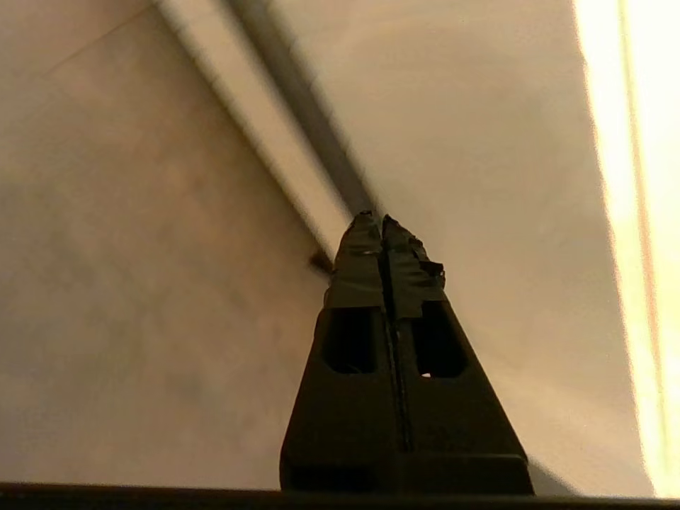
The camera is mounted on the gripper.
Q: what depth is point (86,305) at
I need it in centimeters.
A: about 46.9 cm
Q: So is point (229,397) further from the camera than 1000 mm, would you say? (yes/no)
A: no
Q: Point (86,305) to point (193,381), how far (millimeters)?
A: about 161 mm
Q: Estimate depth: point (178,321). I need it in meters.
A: about 0.532 m
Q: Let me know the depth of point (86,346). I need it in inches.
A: about 18.8 in
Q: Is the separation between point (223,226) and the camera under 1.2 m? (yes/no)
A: yes
